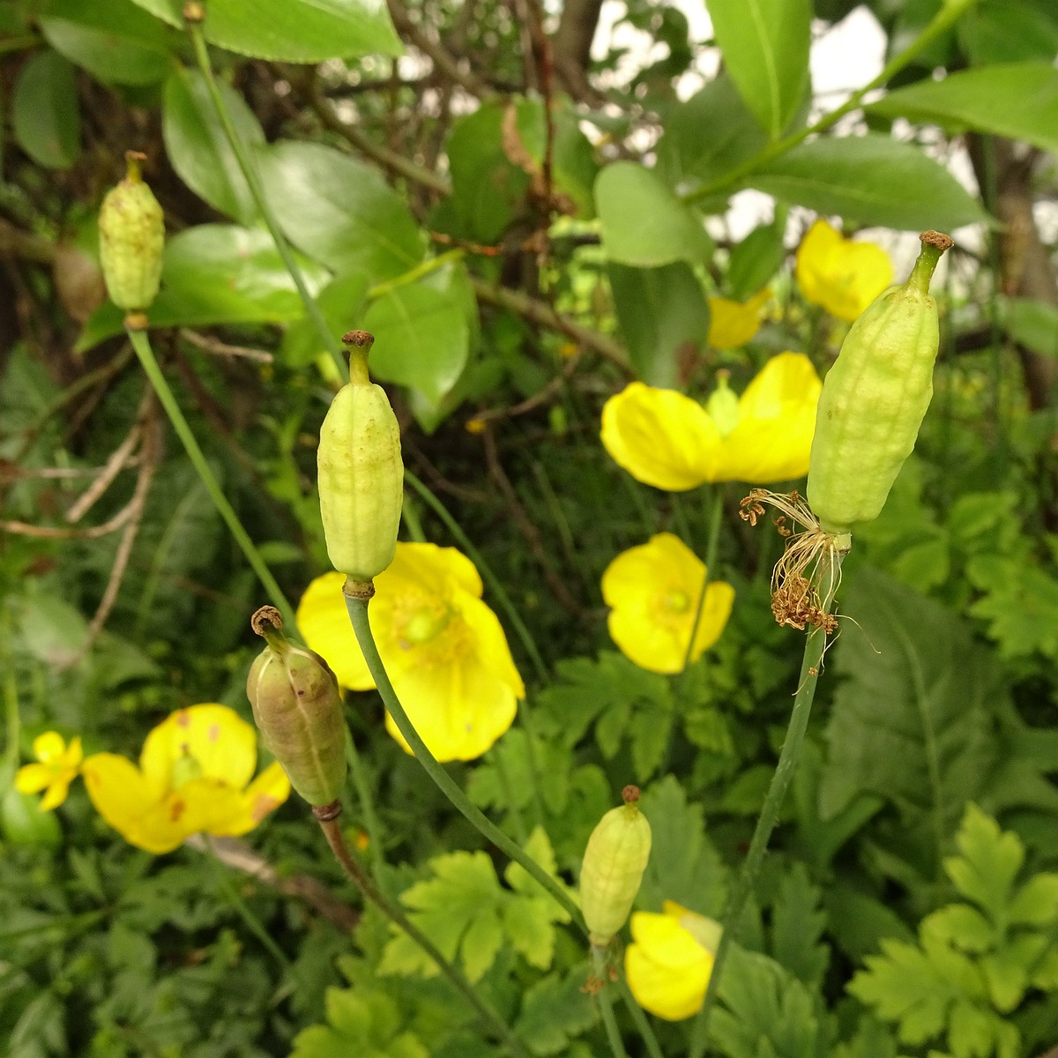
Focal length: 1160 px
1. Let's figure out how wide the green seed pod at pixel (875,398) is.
about 0.6 inches
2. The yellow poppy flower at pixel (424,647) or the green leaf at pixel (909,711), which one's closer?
the yellow poppy flower
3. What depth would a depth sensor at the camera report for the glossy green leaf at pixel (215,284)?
about 10.4 inches
